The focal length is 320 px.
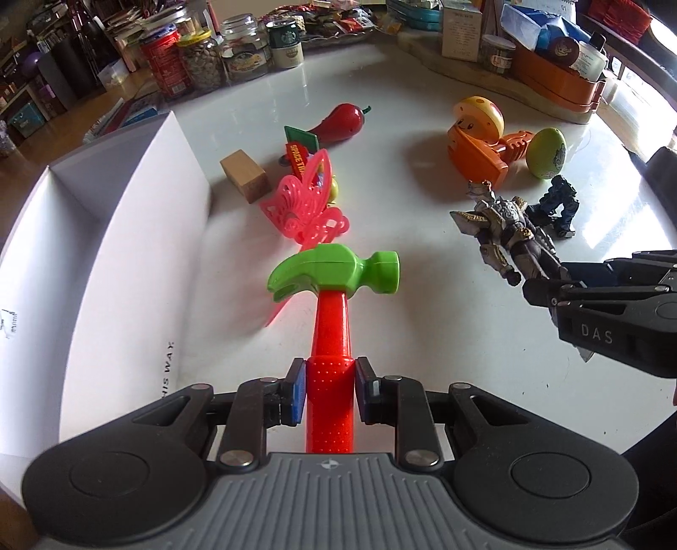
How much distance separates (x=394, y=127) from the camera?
1.177ft

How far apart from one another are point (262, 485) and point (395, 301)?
0.21 meters

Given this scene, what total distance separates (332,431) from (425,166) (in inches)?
11.61

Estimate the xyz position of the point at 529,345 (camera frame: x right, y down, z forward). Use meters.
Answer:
(0.166, 0.044, 0.224)

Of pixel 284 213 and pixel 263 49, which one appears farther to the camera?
pixel 263 49

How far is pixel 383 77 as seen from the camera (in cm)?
42.7

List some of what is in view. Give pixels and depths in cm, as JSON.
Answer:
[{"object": "pink butterfly wand", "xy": [307, 207], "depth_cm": 25.3}, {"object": "toy hammer", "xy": [334, 271], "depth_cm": 16.5}, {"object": "green egg", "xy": [547, 152], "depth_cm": 26.2}, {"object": "wooden block", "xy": [245, 174], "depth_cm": 30.0}, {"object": "orange mushroom toy", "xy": [477, 140], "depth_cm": 28.4}, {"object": "red chili toy", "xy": [340, 124], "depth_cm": 32.3}]

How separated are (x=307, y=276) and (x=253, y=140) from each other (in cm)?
29.8

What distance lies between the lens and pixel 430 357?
0.23 m

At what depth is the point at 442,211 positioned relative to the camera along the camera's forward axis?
0.29 metres

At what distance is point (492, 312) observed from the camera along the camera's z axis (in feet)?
0.79

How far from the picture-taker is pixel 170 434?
0.211ft

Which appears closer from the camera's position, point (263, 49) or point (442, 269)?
point (442, 269)

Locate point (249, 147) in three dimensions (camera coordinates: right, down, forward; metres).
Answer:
(-0.106, -0.188, 0.367)

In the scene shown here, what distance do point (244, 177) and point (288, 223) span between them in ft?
0.24

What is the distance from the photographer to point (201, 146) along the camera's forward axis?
0.38m

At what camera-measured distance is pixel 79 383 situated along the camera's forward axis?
0.13m
